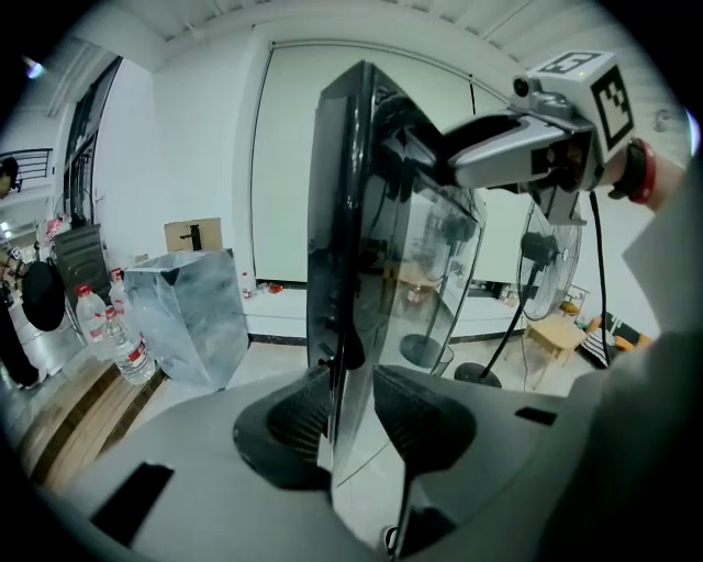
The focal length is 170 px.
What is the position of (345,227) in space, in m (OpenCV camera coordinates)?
(-0.002, -0.025, 0.074)

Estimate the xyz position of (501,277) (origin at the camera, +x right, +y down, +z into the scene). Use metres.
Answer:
(1.634, -0.061, 1.436)

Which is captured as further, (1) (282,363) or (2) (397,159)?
(1) (282,363)

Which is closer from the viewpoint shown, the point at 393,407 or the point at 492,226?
the point at 393,407

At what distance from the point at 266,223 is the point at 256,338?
3.183 feet

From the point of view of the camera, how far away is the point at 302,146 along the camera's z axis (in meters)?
0.97

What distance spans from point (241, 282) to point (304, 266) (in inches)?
19.81

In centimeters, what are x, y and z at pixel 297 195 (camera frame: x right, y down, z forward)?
(-39.1, -63.8, 110.6)

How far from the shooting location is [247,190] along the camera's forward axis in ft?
3.38

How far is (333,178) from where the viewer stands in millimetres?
71

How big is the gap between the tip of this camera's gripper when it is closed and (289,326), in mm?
1295

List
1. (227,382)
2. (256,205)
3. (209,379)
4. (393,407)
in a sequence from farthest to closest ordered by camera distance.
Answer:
(256,205), (227,382), (209,379), (393,407)

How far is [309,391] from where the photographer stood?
0.07 meters

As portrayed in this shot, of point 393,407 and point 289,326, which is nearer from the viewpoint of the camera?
point 393,407

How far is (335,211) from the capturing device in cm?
7.4

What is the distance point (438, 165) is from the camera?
100 mm

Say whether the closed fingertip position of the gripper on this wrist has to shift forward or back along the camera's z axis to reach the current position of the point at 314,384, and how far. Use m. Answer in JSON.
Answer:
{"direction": "back", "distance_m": 0.032}

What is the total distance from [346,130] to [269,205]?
1.32 m

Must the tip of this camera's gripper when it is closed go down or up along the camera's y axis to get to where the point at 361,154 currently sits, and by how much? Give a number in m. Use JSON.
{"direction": "up", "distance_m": 0.111}

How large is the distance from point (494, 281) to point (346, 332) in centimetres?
205.5

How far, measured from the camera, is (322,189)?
3.10 inches

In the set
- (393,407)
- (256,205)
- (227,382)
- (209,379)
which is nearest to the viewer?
(393,407)

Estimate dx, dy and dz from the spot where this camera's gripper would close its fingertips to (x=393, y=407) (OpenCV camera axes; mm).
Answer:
(15, 13, -35)

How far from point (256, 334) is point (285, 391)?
149.5 centimetres

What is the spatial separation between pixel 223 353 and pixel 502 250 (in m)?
2.55

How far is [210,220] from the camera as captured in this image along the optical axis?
0.89 meters

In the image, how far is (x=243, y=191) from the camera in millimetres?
980
